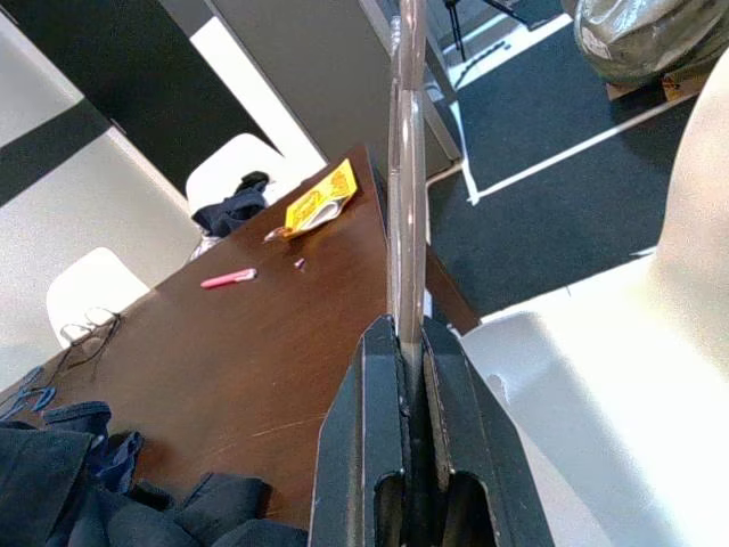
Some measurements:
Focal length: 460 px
- Is the spot at (291,180) at a shallower depth than the spot at (432,462)?
- no
- How far would I have to move to get from the spot at (27,507) to the spot at (423,464) in a straight line?
- Just about 31.9 centimetres.
- When you look at this photo, can you tell me which of the two, the spot at (235,201) or the spot at (423,464), is positioned farther away from the camera that took it?
- The spot at (235,201) is farther.
- Which one is closer to the lens, the spot at (223,219) or the spot at (59,491), in this image?
- It's the spot at (59,491).
- How far into the scene is the spot at (27,507), counting from the camera?
- About 28.0 centimetres from the camera.
- Let me check the distance from the spot at (59,491) to the spot at (223,219).
- Approximately 81.1 centimetres.
- Give the 3D distance separating the spot at (432,462) and the spot at (291,180).
- Somewhere around 117.2 centimetres.
